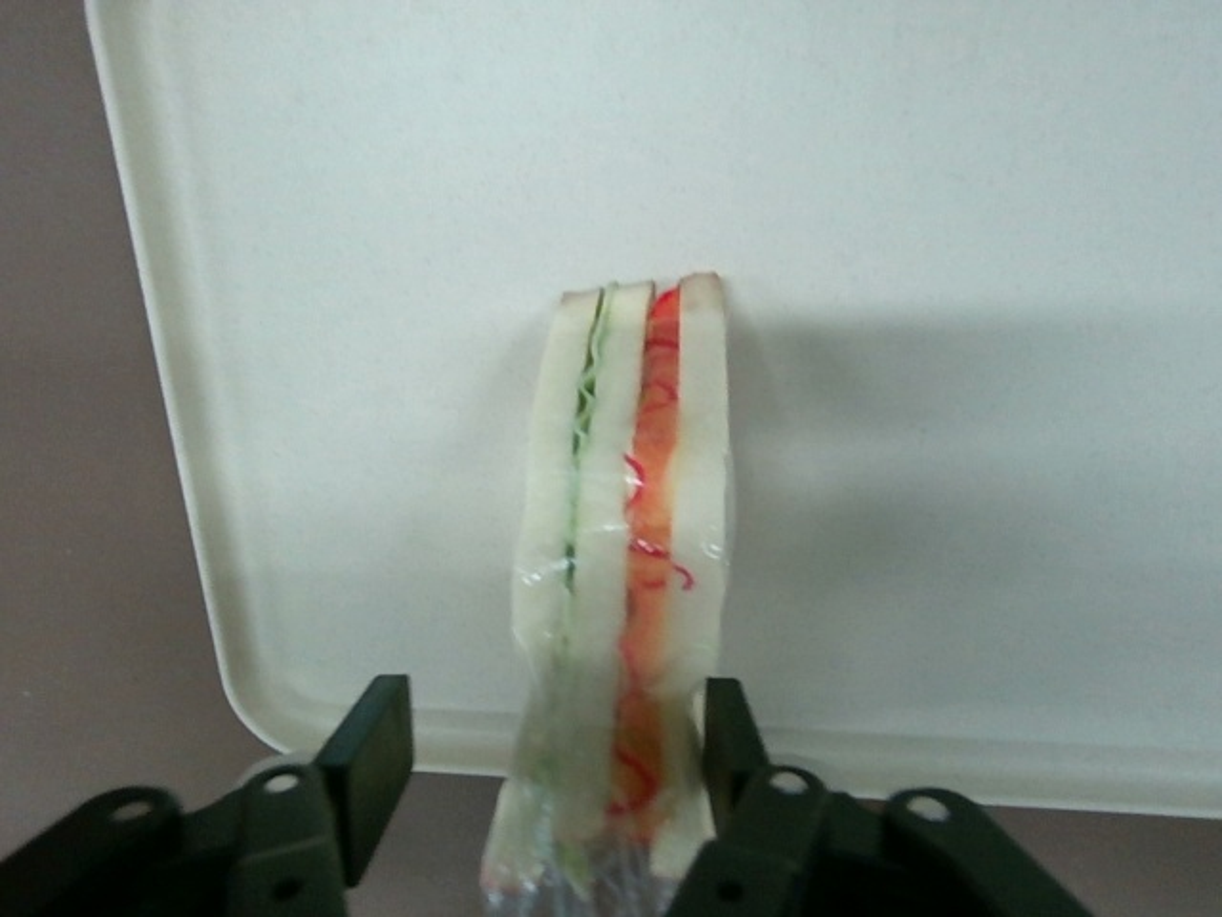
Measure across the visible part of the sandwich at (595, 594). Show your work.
Physical span ≈ 4.4 cm
Opposite edges: (511, 589), (723, 602)
Apparent span = √((723 − 511)² + (602 − 589)²) = 212 px
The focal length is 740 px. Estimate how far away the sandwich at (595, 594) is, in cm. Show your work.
Distance = focal length × physical span ÷ apparent span = 740 × 4.4 ÷ 212 = 15.4 cm
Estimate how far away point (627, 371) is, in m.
0.18
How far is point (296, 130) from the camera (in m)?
0.20
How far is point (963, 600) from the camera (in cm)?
23.8
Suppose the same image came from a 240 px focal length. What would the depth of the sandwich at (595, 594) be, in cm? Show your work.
Distance = focal length × physical span ÷ apparent span = 240 × 4.4 ÷ 212 = 5.0 cm
